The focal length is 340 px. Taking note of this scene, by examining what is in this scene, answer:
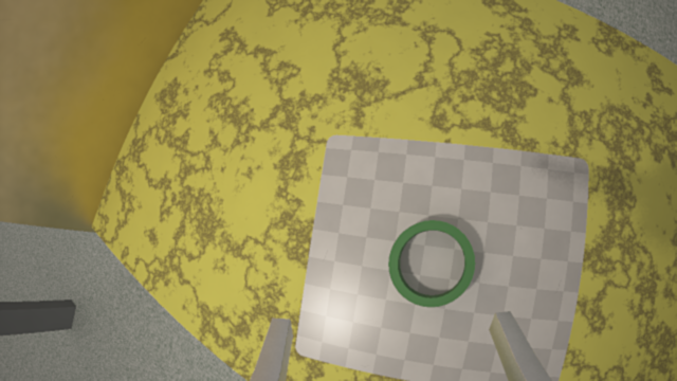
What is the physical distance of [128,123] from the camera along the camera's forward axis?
572mm

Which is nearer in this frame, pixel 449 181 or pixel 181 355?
pixel 449 181

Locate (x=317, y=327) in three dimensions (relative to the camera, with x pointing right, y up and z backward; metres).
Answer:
(-0.026, -0.173, -0.410)

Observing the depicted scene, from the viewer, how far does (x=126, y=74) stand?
520 mm

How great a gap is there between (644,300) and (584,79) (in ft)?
0.963

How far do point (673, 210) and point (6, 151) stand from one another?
966 mm

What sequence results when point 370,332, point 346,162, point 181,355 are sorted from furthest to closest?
point 181,355, point 346,162, point 370,332

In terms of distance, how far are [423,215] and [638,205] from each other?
0.285m

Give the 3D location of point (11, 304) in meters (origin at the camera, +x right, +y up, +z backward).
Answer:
(-2.081, -0.723, -1.382)

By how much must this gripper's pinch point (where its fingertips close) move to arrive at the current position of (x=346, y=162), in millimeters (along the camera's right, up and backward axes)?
(-12, 90, -308)

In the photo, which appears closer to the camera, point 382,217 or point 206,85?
point 382,217

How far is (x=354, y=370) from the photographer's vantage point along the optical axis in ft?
1.270

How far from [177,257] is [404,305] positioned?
0.352m

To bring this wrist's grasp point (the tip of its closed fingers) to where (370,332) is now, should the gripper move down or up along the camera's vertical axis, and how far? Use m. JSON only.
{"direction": "down", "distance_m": 0.118}

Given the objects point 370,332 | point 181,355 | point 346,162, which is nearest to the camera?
point 370,332

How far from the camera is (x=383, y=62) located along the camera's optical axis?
0.442 m

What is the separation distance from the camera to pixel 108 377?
1.679 m

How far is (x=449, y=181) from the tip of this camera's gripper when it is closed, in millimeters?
294

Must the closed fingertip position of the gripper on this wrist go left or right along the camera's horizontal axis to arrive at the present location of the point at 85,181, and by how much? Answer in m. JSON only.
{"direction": "left", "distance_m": 0.506}

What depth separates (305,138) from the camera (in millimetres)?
458

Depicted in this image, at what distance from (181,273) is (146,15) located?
0.455 m

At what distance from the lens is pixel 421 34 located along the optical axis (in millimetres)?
432

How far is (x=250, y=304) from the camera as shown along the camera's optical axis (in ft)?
1.456

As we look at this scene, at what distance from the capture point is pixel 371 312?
1.292 ft

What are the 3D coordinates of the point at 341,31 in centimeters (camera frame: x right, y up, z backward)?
(0.4, 23.5, -47.0)

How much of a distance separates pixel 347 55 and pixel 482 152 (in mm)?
229
